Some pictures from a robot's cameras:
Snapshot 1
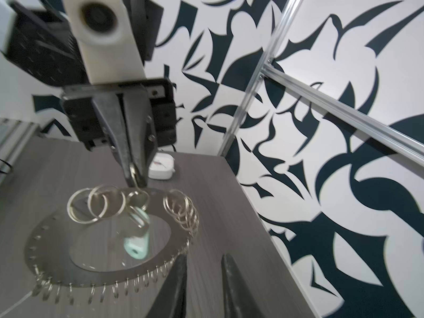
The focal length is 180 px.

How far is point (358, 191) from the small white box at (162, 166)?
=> 55.1 cm
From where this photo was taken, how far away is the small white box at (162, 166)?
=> 60.0 cm
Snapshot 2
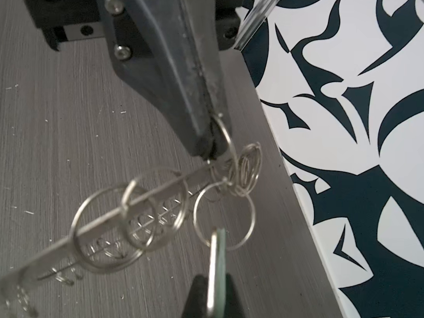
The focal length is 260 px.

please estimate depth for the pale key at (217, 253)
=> 9.1 cm
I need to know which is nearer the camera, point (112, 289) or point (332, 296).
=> Point (112, 289)
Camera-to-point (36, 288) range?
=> 31.0 cm
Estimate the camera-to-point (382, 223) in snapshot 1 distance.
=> 40.1 cm
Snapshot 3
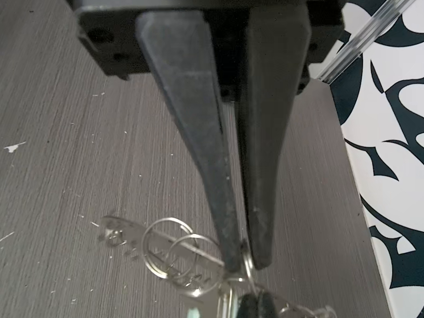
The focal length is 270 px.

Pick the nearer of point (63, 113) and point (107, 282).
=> Point (107, 282)
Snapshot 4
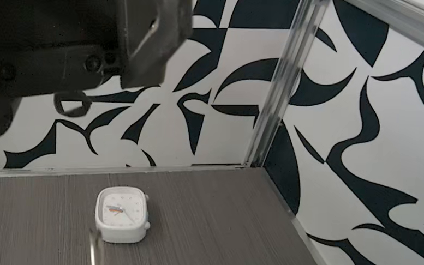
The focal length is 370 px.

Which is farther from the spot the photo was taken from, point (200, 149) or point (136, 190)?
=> Point (200, 149)
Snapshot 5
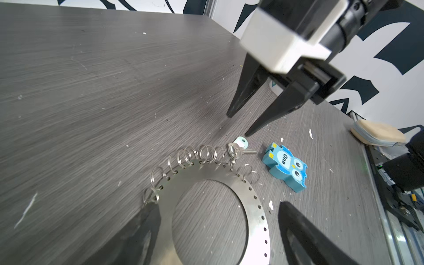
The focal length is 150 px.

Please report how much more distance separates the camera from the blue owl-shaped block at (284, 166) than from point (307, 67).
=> 8.5 cm
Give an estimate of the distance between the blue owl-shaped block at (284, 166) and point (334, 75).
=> 14.0 cm
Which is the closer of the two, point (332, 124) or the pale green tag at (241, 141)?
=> The pale green tag at (241, 141)
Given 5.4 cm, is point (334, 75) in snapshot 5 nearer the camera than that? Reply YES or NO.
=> NO
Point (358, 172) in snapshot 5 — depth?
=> 33.2 cm
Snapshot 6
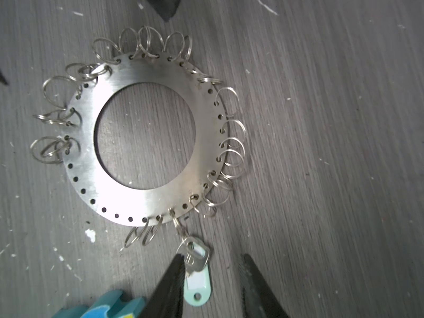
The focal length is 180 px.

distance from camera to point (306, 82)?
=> 15.7 cm
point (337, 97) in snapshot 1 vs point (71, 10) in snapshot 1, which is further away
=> Point (337, 97) in snapshot 1
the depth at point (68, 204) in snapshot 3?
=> 36.2 cm
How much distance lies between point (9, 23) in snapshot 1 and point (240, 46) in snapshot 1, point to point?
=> 63.2 cm
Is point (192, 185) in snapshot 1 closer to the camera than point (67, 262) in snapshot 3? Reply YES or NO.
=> NO
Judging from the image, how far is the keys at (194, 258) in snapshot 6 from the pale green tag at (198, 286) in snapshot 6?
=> 2.1 cm
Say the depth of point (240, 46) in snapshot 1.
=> 66.3 cm
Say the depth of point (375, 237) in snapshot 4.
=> 69.3 cm
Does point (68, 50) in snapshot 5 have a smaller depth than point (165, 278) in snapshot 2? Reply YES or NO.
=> YES
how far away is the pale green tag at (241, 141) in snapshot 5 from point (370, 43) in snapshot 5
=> 57.5 cm
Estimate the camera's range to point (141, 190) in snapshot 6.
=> 14.6 cm
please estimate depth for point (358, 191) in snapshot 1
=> 44.3 cm
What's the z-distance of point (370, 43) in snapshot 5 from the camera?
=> 47.6 cm
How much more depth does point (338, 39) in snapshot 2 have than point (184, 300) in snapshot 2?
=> 17.0 cm
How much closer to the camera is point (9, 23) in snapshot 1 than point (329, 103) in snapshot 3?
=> 50.3 cm
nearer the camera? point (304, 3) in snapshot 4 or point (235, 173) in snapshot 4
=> Point (304, 3) in snapshot 4
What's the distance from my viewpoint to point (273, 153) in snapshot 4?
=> 92.5 cm
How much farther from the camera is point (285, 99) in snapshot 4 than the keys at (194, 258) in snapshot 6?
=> 72.7 cm
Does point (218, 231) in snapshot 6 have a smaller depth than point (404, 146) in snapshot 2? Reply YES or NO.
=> YES
